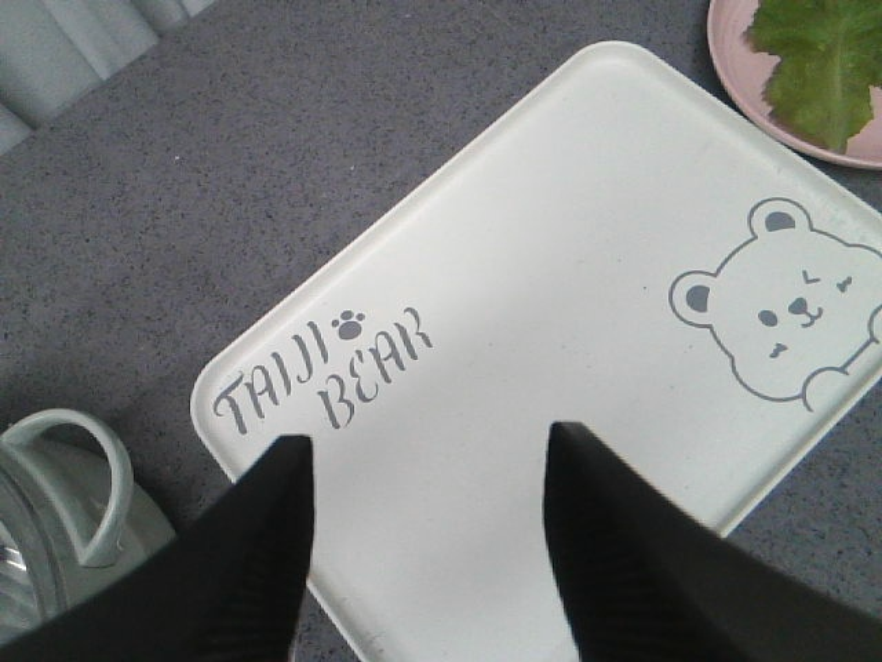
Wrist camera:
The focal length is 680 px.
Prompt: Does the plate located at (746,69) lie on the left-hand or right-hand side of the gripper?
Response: Right

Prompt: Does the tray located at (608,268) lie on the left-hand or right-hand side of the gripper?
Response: Right

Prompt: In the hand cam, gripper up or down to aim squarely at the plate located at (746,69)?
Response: Up

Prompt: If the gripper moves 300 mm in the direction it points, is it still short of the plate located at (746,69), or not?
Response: Yes

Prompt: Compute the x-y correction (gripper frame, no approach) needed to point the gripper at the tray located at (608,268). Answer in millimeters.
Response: Right 115 mm, down 61 mm

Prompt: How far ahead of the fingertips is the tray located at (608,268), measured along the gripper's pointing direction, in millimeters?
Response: 287 mm

